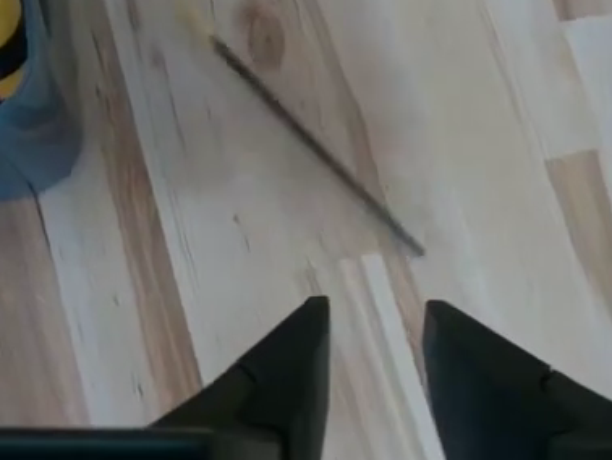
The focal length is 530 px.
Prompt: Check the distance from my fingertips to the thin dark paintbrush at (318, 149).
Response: About 0.141 m.

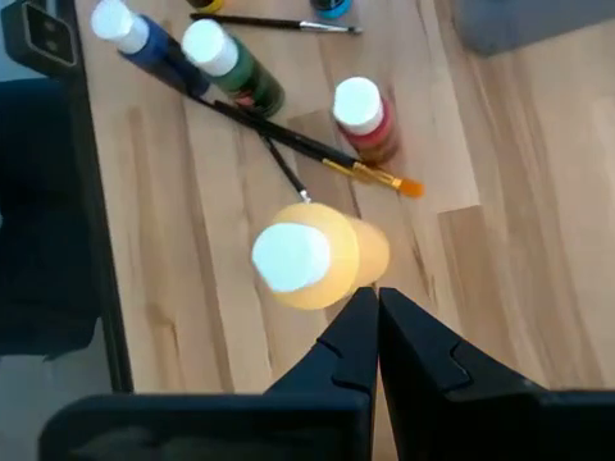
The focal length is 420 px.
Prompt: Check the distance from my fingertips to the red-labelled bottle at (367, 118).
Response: About 0.142 m.

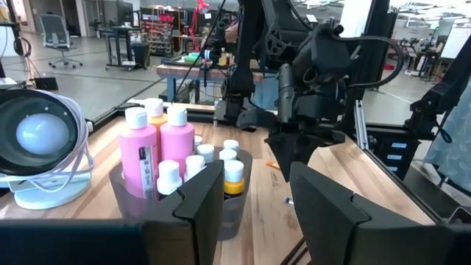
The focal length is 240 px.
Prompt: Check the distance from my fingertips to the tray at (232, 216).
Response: About 0.234 m.

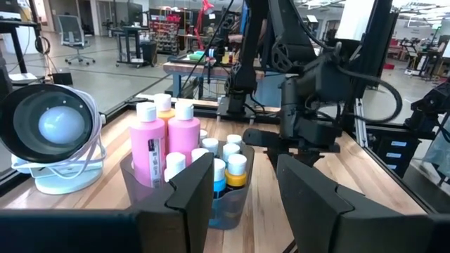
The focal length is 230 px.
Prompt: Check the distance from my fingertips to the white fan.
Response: About 0.345 m.

